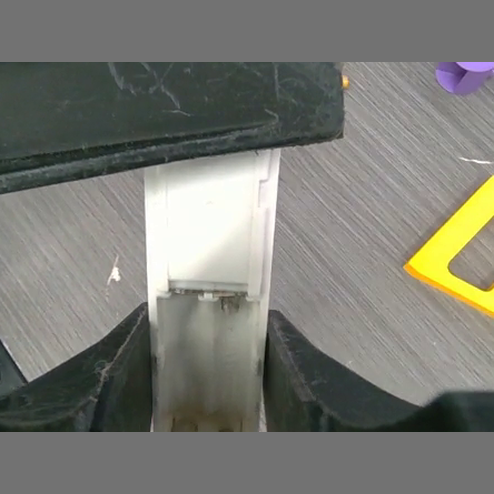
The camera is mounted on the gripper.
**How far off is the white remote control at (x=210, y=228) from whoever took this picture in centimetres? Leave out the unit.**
11.1

